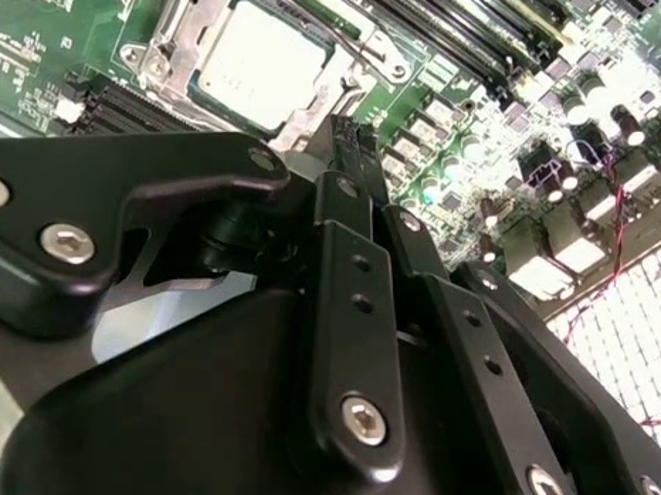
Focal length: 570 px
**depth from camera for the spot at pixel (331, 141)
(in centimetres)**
The depth is 15.8 centimetres.

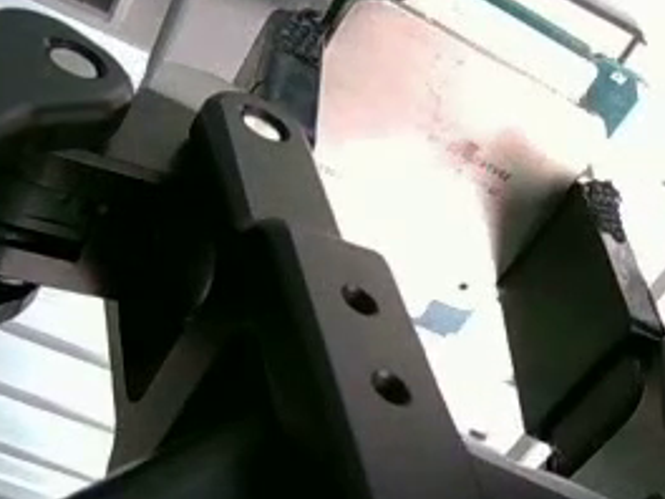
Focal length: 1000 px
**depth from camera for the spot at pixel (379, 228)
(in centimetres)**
The depth is 15.8 centimetres.

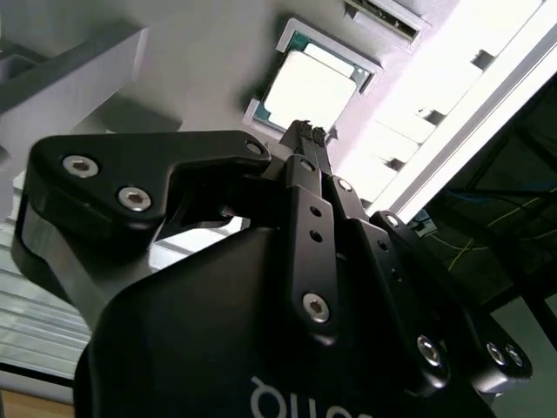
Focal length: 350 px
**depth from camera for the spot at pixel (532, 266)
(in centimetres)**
The depth is 143.8 centimetres.

